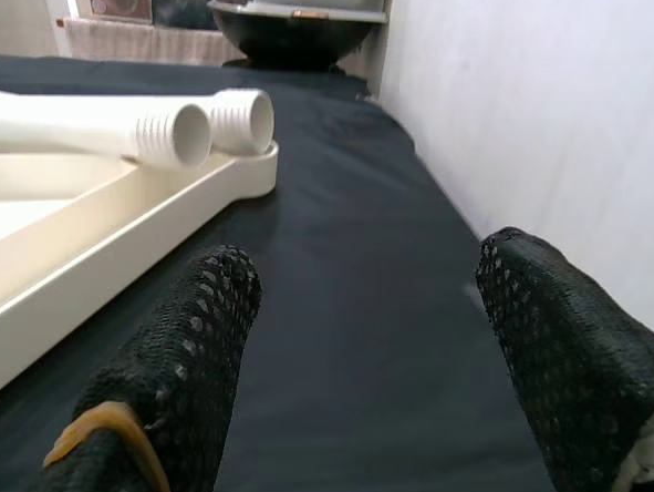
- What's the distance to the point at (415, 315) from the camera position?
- About 27.7 centimetres.
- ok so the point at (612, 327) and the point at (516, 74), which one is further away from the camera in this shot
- The point at (516, 74).
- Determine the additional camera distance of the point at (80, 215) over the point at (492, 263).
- About 18.6 centimetres.
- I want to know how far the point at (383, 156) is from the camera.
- About 51.6 centimetres.
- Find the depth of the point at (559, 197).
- About 28.4 centimetres.
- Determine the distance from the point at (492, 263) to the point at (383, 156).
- About 43.6 centimetres.
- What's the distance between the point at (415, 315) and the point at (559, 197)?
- About 11.9 centimetres.
